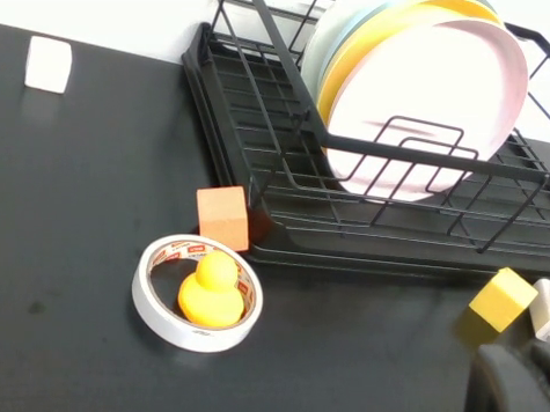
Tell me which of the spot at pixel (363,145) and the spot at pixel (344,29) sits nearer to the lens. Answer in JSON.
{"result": "spot at pixel (363,145)"}

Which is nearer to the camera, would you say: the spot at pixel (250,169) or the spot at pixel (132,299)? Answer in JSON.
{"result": "spot at pixel (132,299)"}

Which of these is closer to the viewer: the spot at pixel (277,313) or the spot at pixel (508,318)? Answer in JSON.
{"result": "spot at pixel (277,313)"}

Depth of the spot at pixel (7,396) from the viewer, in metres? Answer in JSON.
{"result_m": 0.387}

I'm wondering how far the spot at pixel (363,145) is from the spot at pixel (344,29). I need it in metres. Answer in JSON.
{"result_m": 0.164}

